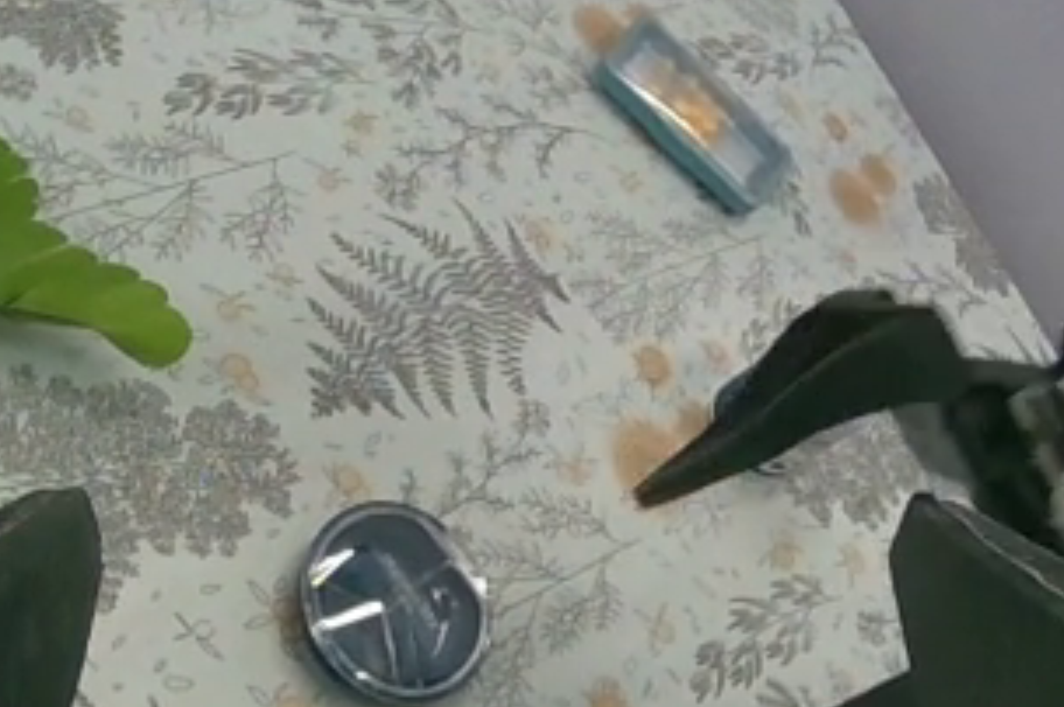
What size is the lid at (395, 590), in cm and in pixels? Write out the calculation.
True size ≈ 7.2 cm
Opposite edges: (395, 505), (395, 705)
Size in the image = 705 − 505 = 200 px
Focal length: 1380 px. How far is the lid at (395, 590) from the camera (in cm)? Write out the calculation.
Depth = focal length × true size / size in the image = 1380 × 7.2 / 200 = 49.7 cm
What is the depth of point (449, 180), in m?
0.627
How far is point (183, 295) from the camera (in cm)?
51.8
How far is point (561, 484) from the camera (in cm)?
57.5
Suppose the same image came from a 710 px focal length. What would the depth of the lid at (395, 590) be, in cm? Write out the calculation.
Depth = focal length × true size / size in the image = 710 × 7.2 / 200 = 25.6 cm
